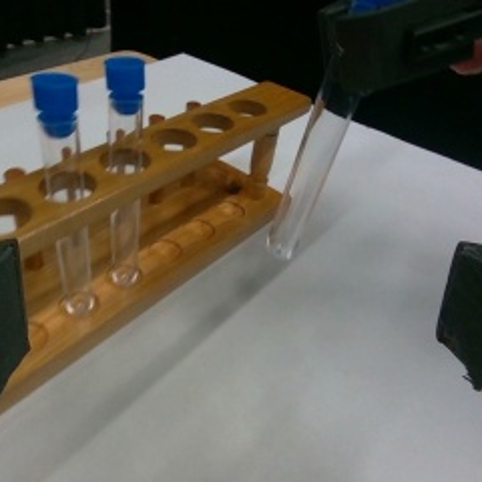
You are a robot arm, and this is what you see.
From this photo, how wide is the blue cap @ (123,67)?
For the blue cap @ (123,67), the width is 0.6 inches.
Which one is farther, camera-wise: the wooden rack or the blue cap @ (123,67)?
Of the wooden rack and the blue cap @ (123,67), the more distant from the viewpoint is the wooden rack.
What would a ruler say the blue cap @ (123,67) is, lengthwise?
The real-world length of the blue cap @ (123,67) comes to approximately 0.8 inches.
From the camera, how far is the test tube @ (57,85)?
The test tube @ (57,85) sits 5.9 inches from the camera.
